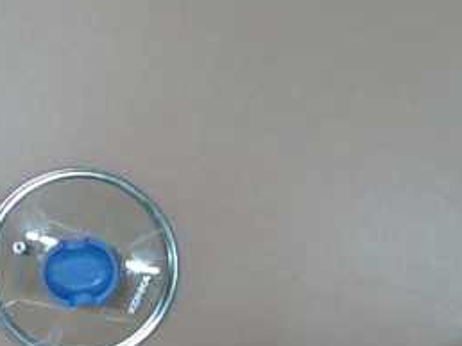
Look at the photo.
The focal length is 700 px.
The blue knob seen at (81, 269) is approximately 61 mm in width.
The camera is separated from the blue knob seen at (81, 269) by 565 mm.
